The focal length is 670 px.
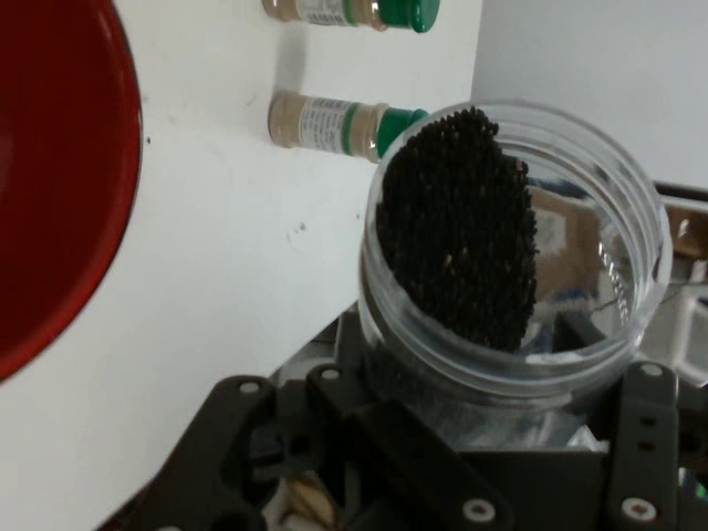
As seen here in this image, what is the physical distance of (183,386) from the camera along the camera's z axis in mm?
410

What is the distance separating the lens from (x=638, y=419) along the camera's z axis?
12.1cm

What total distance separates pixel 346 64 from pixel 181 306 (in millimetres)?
236

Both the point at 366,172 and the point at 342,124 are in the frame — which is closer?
the point at 342,124

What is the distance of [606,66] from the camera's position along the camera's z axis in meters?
0.898

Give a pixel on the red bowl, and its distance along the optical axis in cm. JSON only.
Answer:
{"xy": [55, 166], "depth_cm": 25.1}

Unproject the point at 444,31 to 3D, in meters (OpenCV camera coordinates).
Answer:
(0.091, -0.238, 0.685)

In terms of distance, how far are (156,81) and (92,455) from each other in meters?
0.195

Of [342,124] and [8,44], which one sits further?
[342,124]

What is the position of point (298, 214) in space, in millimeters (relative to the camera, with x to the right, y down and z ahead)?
(-42, -38, 495)

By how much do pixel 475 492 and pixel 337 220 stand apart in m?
0.468

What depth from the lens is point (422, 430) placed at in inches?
4.43

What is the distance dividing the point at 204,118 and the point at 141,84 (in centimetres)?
5.3

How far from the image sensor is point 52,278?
0.244 m

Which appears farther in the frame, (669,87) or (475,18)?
(669,87)

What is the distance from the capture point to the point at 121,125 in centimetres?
24.9

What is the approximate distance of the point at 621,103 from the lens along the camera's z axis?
0.921 meters

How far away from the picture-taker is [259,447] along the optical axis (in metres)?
0.135

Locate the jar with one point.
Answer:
(509, 254)
